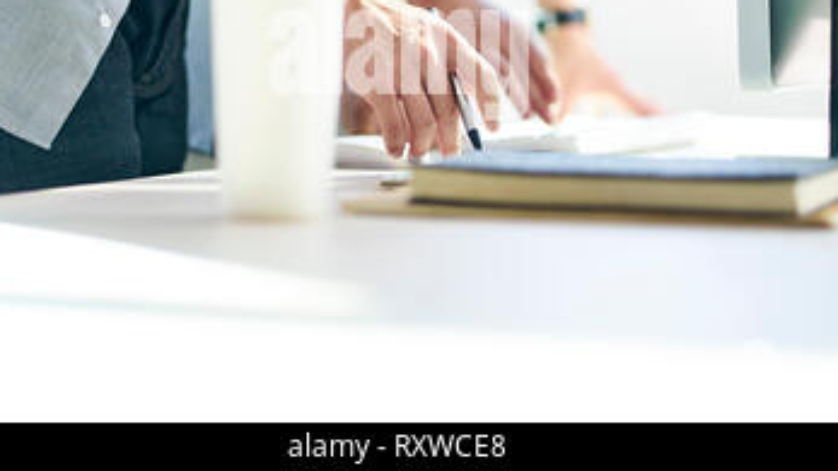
**Compute the depth of the black pen seen at x=467, y=109 in camera coordinates. Measure in m. Format: JSON**
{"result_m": 1.43}

**quick check: point x=633, y=358 or the white mug seen at x=278, y=59 closer to cam? Format: JSON**
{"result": "point x=633, y=358"}

**How much distance separates the camera from point x=6, y=126 in m? Format: JSON**
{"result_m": 1.62}

**In this image, is point x=774, y=18 over 2 meters away from the camera? Format: JSON**
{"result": false}

